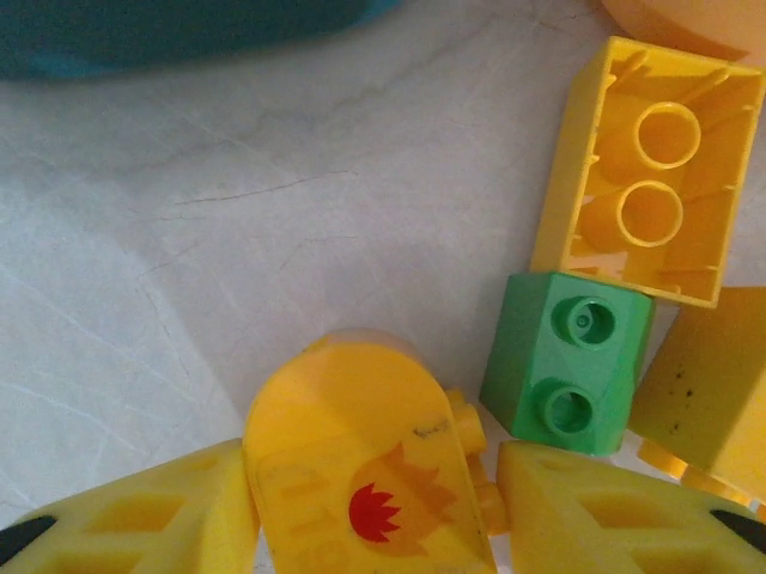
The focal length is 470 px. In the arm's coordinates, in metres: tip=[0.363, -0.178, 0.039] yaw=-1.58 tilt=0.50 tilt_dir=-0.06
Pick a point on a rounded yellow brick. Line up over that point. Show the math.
Rounded yellow brick: pixel (347, 419)
Where the gripper would land: (380, 466)
Gap right in the image ≈ -0.005 m
Gap up in the image ≈ 0.012 m
Image right, in the arm's axes = (cos(yaw), sin(yaw)) = (cos(-1.58), sin(-1.58)) = (-0.009, -1.000)
Image up, in the arm's axes = (-sin(yaw), cos(yaw)) = (1.000, -0.009)
Move = gap right × image right + gap up × image up = -0.005 × (-0.009, -1.000) + 0.012 × (1.000, -0.009) = (0.012, 0.005) m
Goal = tip + move = (0.363, -0.178) + (0.012, 0.005) = (0.375, -0.173) m
Distance to move = √(0.012² + 0.005²) = 0.013 m
Lined up already (within 0.02 m)? 0.013 < 0.02, so yes
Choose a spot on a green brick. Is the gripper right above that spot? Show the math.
Green brick: pixel (569, 377)
Where the gripper would land: (380, 466)
Gap right in the image ≈ 0.034 m
Gap up in the image ≈ 0.018 m
Image right, in the arm's axes = (cos(yaw), sin(yaw)) = (cos(-1.58), sin(-1.58)) = (-0.009, -1.000)
Image up, in the arm's axes = (-sin(yaw), cos(yaw)) = (1.000, -0.009)
Move = gap right × image right + gap up × image up = 0.034 × (-0.009, -1.000) + 0.018 × (1.000, -0.009) = (0.018, -0.034) m
Goal = tip + move = (0.363, -0.178) + (0.018, -0.034) = (0.381, -0.212) m
Distance to move = √(0.018² + (-0.034)²) = 0.038 m
Lined up (within 0.02 m)? 0.038 ≥ 0.02, so no
